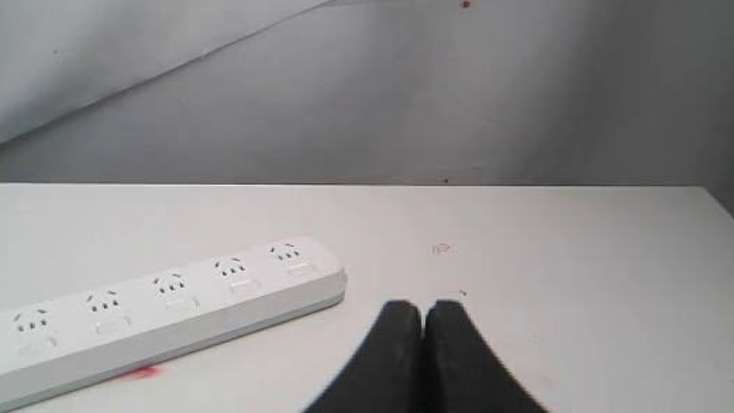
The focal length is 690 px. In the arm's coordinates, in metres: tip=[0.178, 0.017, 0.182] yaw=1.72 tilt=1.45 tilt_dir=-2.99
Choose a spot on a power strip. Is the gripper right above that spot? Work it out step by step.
Power strip: at (30, 354)
Going straight down, the gripper lands: below the image
Gap right in the image ≈ -0.216 m
Gap up in the image ≈ 0.221 m
Image right, in the arm's axes = (cos(yaw), sin(yaw)) = (cos(1.72), sin(1.72)) = (-0.149, 0.989)
Image up, in the arm's axes = (-sin(yaw), cos(yaw)) = (-0.989, -0.149)
Move = gap right × image right + gap up × image up = -0.216 × (-0.149, 0.989) + 0.221 × (-0.989, -0.149) = (-0.186, -0.247) m
New position = tip + move = (0.178, 0.017) + (-0.186, -0.247) = (-0.008, -0.230) m
Distance to move = √((-0.186)² + (-0.247)²) = 0.309 m
Lined up (within 0.02 m)? 0.309 ≥ 0.02, so no
